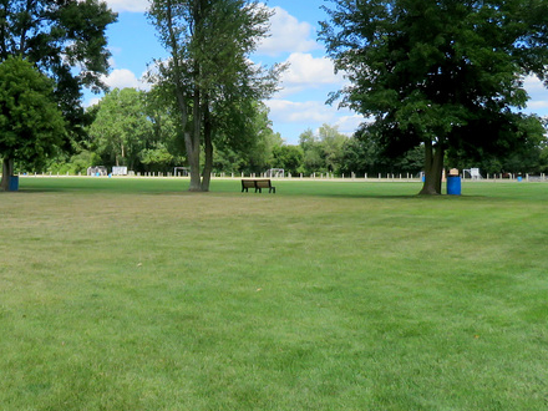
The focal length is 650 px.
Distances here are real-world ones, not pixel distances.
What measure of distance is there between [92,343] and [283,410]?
2.26 metres

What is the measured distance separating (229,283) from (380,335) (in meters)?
3.01

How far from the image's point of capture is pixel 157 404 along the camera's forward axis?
15.8 ft

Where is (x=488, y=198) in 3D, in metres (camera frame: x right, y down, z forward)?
(11.08, -0.55, 36.72)

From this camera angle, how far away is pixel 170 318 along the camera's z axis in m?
7.32

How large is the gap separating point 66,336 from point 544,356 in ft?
14.7

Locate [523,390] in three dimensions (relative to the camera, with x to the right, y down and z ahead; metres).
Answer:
(1.89, 1.41, 5.62)

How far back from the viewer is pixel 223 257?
12073 millimetres

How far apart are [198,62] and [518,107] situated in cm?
1830

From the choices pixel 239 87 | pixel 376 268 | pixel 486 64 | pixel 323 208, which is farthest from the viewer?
pixel 239 87

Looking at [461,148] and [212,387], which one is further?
[461,148]

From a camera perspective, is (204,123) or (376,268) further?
(204,123)

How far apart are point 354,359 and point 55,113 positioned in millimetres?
36290

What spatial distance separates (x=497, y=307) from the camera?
28.5ft

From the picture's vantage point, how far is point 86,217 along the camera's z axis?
20.3m

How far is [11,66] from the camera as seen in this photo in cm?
3826

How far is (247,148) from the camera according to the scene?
4654 cm

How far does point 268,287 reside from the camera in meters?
9.36

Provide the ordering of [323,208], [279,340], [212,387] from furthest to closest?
[323,208] → [279,340] → [212,387]

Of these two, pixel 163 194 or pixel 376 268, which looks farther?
pixel 163 194

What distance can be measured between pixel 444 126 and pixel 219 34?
47.7 feet

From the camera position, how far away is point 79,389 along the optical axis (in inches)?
197

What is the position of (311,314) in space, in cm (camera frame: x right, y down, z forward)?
(39, 122, 781)
